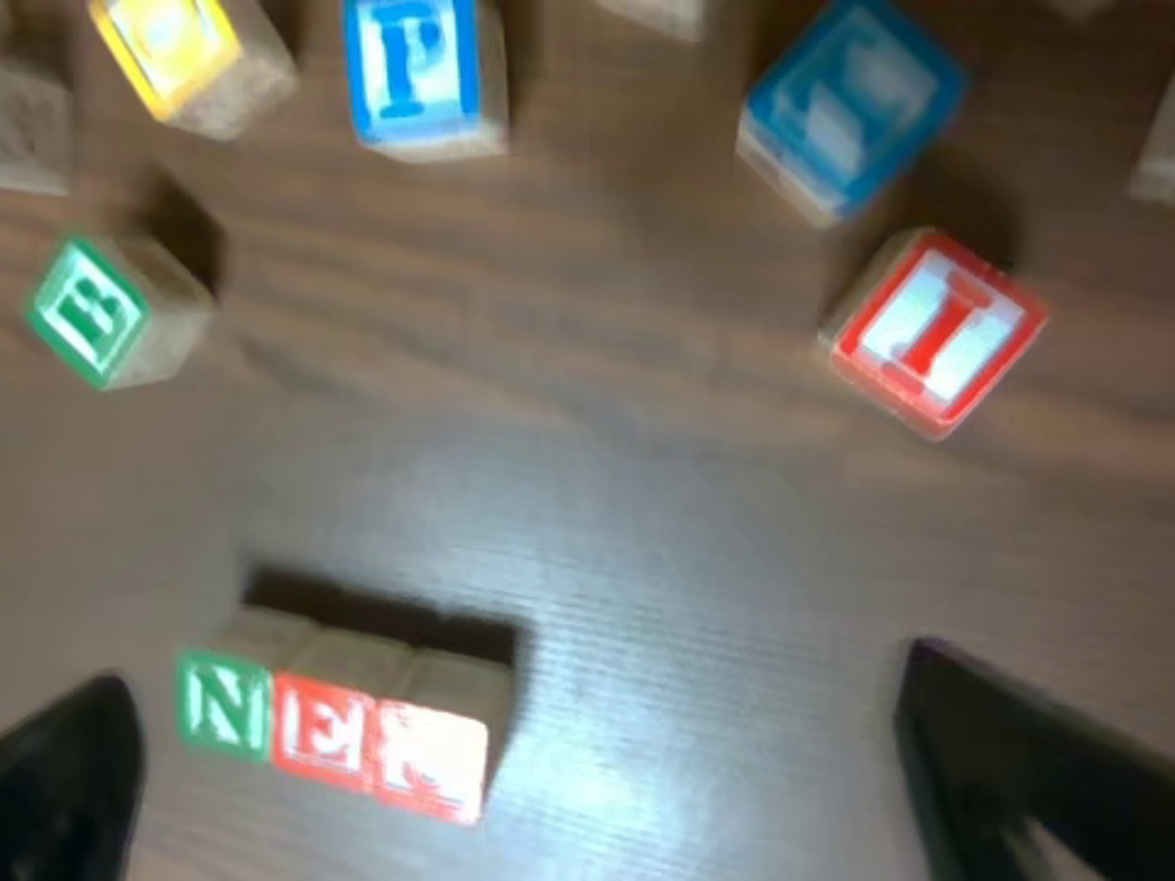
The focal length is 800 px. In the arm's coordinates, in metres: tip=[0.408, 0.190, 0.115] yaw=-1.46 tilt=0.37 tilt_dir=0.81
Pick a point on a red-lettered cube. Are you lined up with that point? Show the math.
Red-lettered cube: pixel (936, 326)
Going straight down, the gripper lands at: (611, 503)
Gap right in the picture ≈ 0.067 m
Gap up in the picture ≈ 0.048 m
Picture right, in the arm's axes = (cos(yaw), sin(yaw)) = (cos(-1.46), sin(-1.46)) = (0.111, -0.994)
Picture up, in the arm's axes = (-sin(yaw), cos(yaw)) = (0.994, 0.111)
Move = gap right · picture right + gap up · picture up = 0.067 · (0.111, -0.994) + 0.048 · (0.994, 0.111) = (0.055, -0.061) m
Target = tip + move = (0.408, 0.190) + (0.055, -0.061) = (0.463, 0.129) m
Distance to move = √(0.055² + (-0.061)²) = 0.082 m
Lined up (within 0.02 m)? 0.082 ≥ 0.02, so no
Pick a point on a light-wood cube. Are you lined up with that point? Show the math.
Light-wood cube: pixel (201, 52)
Going straight down, the gripper lands at: (611, 503)
Gap right in the picture ≈ -0.094 m
Gap up in the picture ≈ 0.110 m
Picture right, in the arm's axes = (cos(yaw), sin(yaw)) = (cos(-1.46), sin(-1.46)) = (0.111, -0.994)
Picture up, in the arm's axes = (-sin(yaw), cos(yaw)) = (0.994, 0.111)
Move = gap right · picture right + gap up · picture up = -0.094 · (0.111, -0.994) + 0.110 · (0.994, 0.111) = (0.099, 0.106) m
Target = tip + move = (0.408, 0.190) + (0.099, 0.106) = (0.507, 0.296) m
Distance to move = √(0.099² + 0.106²) = 0.145 m
Lined up (within 0.02 m)? 0.145 ≥ 0.02, so no
